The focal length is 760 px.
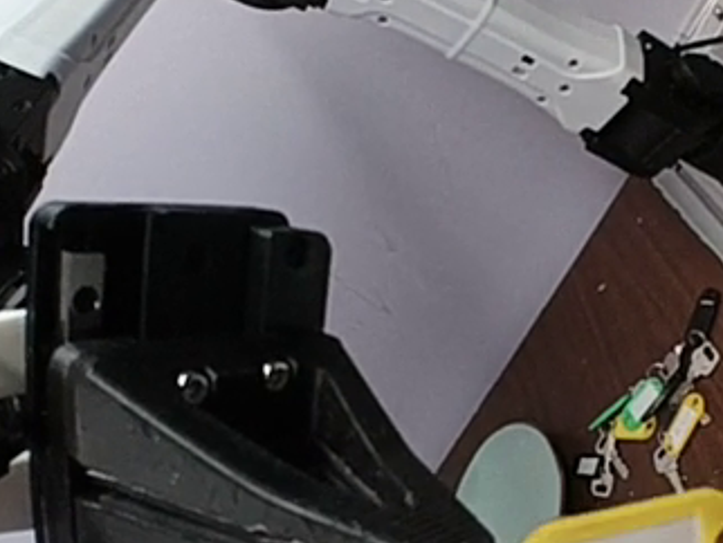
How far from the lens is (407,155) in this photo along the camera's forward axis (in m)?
0.71

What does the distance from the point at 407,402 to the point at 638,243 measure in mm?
353

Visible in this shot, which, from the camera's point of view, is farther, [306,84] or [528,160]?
[528,160]

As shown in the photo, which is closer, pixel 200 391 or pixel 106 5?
pixel 200 391

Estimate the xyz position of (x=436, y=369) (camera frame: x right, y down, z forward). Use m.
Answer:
(0.085, 0.111, 0.848)

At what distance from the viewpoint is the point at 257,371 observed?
15.3 centimetres

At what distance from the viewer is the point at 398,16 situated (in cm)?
41.8

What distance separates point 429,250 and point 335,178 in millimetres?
124

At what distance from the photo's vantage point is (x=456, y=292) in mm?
793

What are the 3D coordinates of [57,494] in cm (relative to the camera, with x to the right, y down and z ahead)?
(-6.4, 4.5, 14.4)

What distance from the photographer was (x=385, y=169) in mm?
716

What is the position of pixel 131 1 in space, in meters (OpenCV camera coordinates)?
(-0.102, -0.118, 0.308)

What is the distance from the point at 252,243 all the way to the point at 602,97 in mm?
324

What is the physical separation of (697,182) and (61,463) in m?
0.56

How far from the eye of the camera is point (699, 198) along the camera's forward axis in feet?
1.88

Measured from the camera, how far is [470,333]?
2.689ft

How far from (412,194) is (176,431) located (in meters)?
0.62

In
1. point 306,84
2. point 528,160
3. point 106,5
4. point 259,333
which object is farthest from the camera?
point 528,160

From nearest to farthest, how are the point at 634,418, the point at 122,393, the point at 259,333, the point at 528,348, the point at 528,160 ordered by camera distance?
the point at 122,393
the point at 259,333
the point at 634,418
the point at 528,160
the point at 528,348

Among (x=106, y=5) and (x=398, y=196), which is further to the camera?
(x=398, y=196)

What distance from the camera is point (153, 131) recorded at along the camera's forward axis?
0.69 metres

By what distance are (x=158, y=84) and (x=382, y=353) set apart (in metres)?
0.38

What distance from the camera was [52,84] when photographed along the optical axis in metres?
0.26
